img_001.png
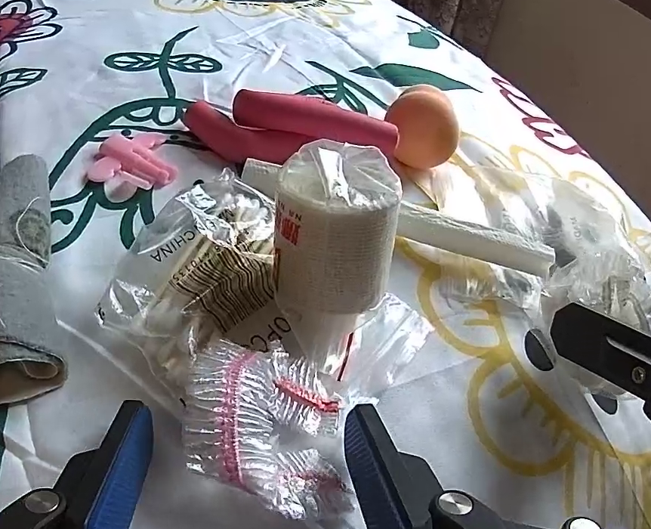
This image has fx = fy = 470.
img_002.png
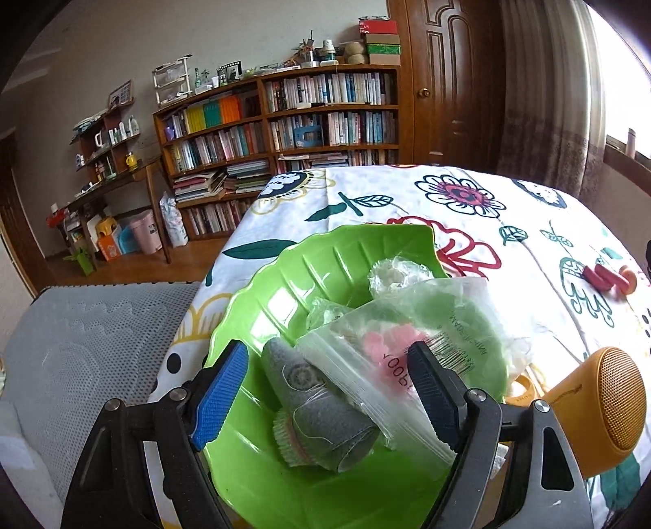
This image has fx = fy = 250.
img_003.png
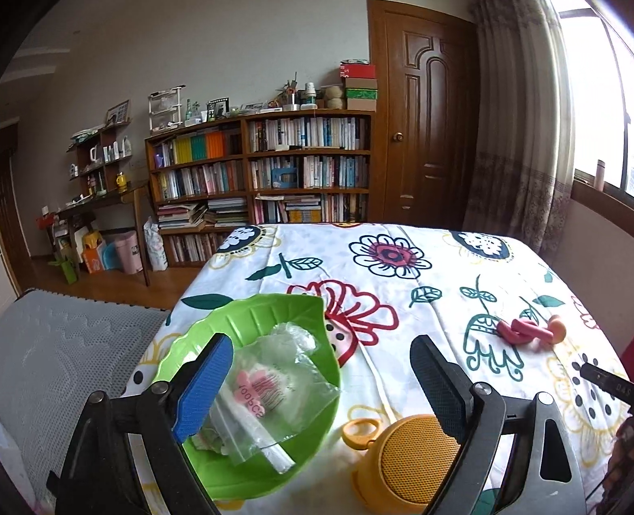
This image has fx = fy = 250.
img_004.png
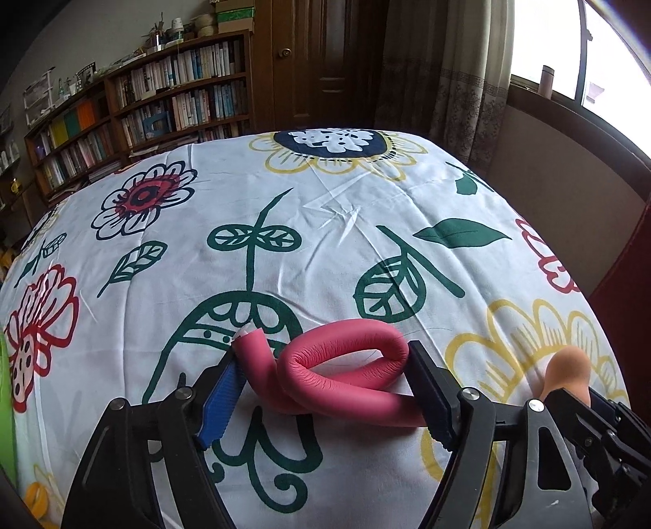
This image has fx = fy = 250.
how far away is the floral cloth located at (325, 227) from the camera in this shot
approximately 18.5 cm
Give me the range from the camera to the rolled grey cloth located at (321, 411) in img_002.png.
approximately 11.1 cm
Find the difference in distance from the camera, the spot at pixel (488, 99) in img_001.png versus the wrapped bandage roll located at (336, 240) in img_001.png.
approximately 20.4 cm
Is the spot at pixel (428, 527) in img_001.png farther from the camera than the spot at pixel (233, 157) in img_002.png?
no
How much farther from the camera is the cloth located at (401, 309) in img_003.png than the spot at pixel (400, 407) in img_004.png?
23.4 cm
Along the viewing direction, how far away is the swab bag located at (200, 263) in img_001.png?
approximately 13.9 cm
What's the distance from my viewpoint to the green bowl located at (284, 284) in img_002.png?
approximately 19.3 cm
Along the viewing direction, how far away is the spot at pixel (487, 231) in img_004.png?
approximately 19.9 cm
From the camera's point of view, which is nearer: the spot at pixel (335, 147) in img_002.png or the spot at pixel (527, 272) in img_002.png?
the spot at pixel (527, 272) in img_002.png
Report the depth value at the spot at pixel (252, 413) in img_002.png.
approximately 12.7 cm
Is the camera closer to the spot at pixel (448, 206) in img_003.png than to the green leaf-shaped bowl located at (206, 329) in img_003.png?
no
